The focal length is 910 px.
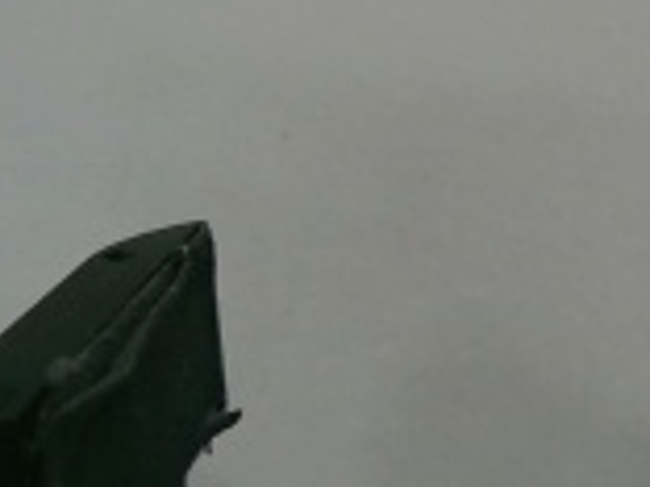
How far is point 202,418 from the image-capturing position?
9.4 cm

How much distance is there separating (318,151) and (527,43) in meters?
0.05

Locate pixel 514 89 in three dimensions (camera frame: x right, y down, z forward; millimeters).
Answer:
(36, -29, 167)

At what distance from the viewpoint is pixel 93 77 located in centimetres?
18.1

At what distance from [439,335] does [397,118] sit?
0.04 meters

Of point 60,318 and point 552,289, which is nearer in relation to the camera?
point 60,318

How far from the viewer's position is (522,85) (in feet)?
0.55

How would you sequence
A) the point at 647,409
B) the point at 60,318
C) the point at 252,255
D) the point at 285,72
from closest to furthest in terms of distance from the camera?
the point at 60,318 → the point at 647,409 → the point at 252,255 → the point at 285,72

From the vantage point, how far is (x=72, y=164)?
0.556 feet

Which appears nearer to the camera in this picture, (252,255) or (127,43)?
(252,255)

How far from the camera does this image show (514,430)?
13.2 cm

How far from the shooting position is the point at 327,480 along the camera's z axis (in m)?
0.13

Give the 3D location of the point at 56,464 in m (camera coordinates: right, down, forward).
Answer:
(-0.018, 0.016, 0.069)

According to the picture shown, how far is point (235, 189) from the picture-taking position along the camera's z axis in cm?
16.2

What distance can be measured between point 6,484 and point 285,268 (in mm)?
86

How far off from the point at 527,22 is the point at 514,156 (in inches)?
1.37

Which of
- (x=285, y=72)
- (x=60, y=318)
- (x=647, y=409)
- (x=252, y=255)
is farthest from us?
(x=285, y=72)

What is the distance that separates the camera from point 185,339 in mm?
90

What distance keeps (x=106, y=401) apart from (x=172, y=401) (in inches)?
0.49

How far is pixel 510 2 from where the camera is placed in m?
0.18

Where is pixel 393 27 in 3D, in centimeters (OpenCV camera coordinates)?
(1.4, -4.3, 18.0)

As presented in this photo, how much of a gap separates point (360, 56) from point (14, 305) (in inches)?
2.95

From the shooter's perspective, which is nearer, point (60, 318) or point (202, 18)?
point (60, 318)
